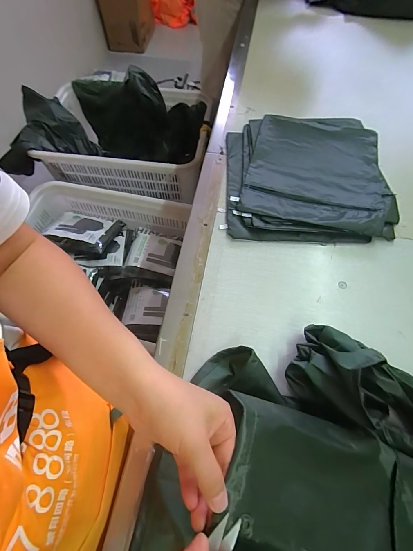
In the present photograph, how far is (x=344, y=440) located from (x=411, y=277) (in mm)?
333

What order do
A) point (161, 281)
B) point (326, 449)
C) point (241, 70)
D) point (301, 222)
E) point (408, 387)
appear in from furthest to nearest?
point (161, 281) → point (241, 70) → point (301, 222) → point (408, 387) → point (326, 449)

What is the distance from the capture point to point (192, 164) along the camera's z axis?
1186mm

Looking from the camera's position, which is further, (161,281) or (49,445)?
(161,281)

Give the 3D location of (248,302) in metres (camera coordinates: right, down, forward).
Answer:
(0.070, 0.044, 0.465)

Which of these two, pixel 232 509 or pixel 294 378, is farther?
pixel 294 378

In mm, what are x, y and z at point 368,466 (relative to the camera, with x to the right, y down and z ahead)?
(166, 196, 289)

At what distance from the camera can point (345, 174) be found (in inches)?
23.77

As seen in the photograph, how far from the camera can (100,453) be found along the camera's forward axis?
326 mm

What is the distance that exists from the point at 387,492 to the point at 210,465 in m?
0.22

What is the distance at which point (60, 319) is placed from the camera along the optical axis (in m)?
0.25

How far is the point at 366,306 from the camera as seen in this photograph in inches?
18.06

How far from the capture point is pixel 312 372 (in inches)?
13.95

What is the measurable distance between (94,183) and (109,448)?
1.28m

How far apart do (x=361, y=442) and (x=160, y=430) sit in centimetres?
22.3

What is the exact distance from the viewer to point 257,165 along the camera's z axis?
23.85 inches

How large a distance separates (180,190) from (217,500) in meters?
1.29

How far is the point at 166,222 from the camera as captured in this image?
1181 mm

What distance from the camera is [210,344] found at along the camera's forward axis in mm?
430

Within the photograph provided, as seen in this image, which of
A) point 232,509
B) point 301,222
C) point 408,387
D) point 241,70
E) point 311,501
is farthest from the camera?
point 241,70

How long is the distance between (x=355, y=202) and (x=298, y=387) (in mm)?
380

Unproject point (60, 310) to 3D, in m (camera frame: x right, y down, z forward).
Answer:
(-0.131, 0.031, 0.253)

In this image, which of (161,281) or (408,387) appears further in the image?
(161,281)
